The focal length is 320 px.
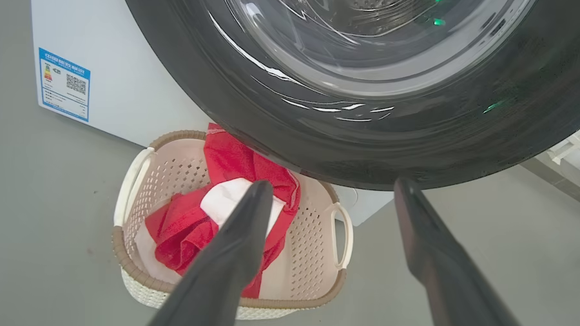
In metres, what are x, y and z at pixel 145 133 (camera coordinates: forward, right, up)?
(0.512, -0.220, 0.047)

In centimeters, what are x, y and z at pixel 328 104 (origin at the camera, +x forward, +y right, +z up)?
(36.3, 4.6, 6.9)

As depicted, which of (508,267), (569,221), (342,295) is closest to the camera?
(342,295)

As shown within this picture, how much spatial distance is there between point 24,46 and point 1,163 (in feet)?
0.768

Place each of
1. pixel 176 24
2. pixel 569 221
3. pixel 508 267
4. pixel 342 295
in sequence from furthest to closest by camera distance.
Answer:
pixel 569 221 → pixel 508 267 → pixel 342 295 → pixel 176 24

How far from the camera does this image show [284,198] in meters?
0.460

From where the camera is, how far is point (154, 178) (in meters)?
0.440

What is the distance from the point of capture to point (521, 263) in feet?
2.840

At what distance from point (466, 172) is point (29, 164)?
0.559 metres

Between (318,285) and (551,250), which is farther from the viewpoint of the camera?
(551,250)

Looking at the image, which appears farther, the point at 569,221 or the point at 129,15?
the point at 569,221

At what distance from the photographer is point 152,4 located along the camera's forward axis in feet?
1.066

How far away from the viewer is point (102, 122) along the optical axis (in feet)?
1.671

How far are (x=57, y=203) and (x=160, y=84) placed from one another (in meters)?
0.210

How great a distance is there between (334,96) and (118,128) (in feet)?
1.144

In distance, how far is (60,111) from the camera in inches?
19.91

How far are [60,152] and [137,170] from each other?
204 mm

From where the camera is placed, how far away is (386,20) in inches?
13.72

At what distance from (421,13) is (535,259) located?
3.201 ft

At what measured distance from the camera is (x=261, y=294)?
0.486 m

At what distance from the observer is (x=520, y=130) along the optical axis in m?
0.257

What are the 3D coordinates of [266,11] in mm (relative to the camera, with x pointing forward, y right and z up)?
(357, -27, 175)
